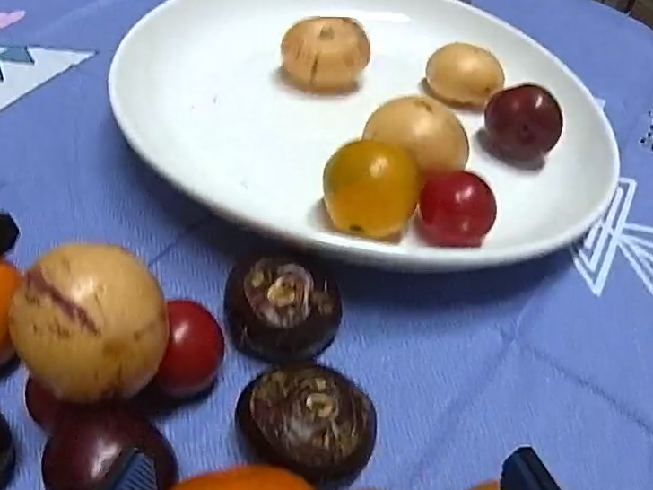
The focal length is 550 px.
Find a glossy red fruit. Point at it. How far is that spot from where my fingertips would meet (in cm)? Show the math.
Where the fingertips would meet: at (331, 466), depth ≈ 12.9 cm
Glossy red fruit: at (457, 204), depth ≈ 20.2 cm
Ahead = object depth - fingertip depth = 20.2 - 12.9 = 7.3 cm
Right of the fingertips ≈ 4.8 cm
Down from the fingertips ≈ -7.8 cm
Total distance = √(ahead² + right² + down²) = √(7.3² + 4.8² + (-7.8)²) = 11.7 cm
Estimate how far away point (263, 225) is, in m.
0.179
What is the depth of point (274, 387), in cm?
16.4
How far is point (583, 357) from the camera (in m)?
0.208
